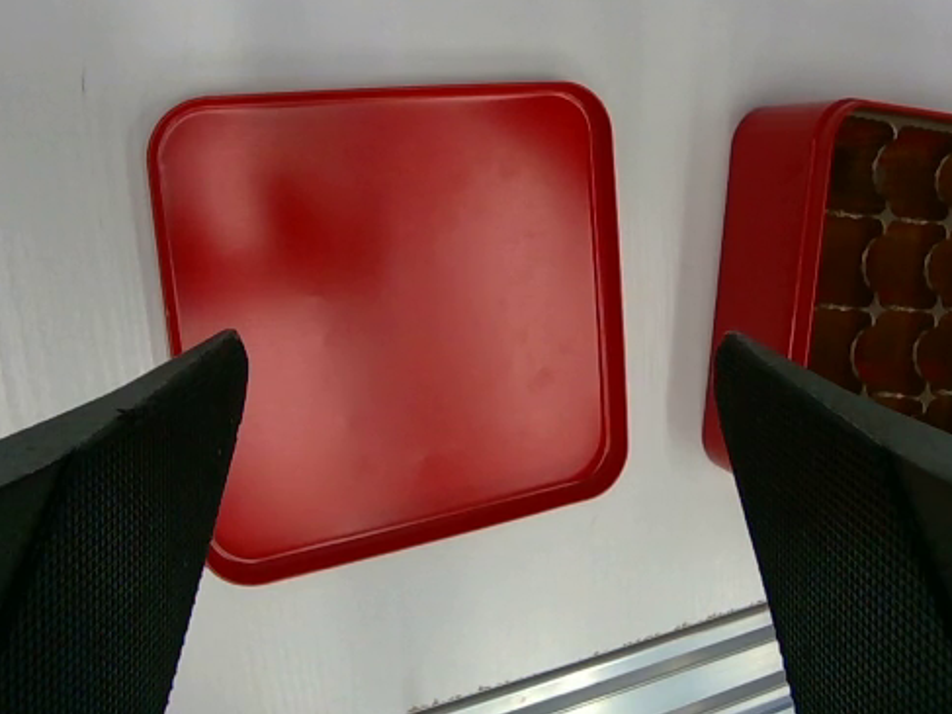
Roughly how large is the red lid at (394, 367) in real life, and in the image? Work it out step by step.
Real size ≈ 18.8 cm
Endpoints: (376, 90), (406, 545)
Apparent size = √((406 − 376)² + (545 − 90)²) = 456 px
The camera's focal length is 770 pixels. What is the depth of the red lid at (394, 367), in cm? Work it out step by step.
Distance from the camera = focal length × real size / apparent size = 770 × 18.8 / 456 = 31.7 cm
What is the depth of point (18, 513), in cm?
7.7
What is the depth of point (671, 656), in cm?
38.9
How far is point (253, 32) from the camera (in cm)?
28.0
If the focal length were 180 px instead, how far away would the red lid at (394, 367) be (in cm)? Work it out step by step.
Distance from the camera = focal length × real size / apparent size = 180 × 18.8 / 456 = 7.4 cm
